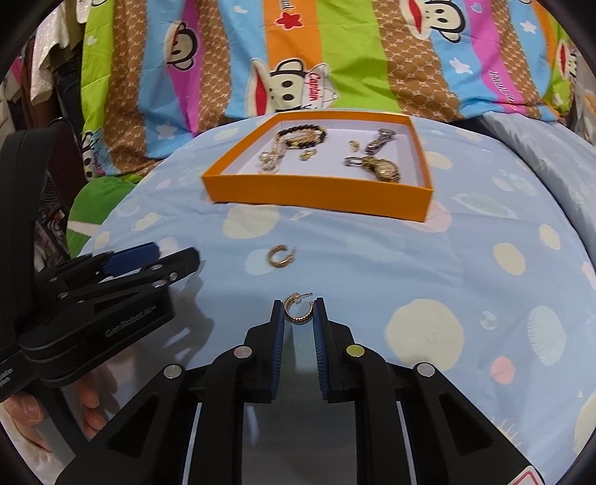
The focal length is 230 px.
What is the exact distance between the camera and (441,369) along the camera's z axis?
0.09 m

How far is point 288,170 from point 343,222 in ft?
0.35

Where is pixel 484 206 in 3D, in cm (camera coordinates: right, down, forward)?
(17.9, -4.3, 16.7)

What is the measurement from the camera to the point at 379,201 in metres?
0.17

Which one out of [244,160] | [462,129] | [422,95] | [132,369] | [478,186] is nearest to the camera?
[132,369]

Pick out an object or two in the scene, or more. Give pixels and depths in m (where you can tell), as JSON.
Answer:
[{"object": "shallow orange cardboard tray", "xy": [320, 196], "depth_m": 0.181}, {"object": "small gold hoop earring", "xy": [297, 310]}, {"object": "blue planet-print quilt", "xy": [373, 269], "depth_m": 0.146}]

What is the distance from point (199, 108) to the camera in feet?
1.68

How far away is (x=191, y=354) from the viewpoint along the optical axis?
0.406 feet

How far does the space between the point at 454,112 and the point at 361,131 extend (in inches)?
9.93

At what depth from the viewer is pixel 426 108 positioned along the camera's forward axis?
1.220 feet

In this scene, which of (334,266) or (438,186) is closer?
(334,266)

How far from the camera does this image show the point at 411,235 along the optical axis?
159 millimetres

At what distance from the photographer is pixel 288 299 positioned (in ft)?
0.46

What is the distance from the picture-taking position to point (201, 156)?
1.093 ft

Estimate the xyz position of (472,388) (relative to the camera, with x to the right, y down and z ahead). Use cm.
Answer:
(9.3, 7.4, 8.1)

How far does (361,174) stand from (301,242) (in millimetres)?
109

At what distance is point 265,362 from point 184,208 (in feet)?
0.71

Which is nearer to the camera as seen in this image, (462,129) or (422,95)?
(462,129)
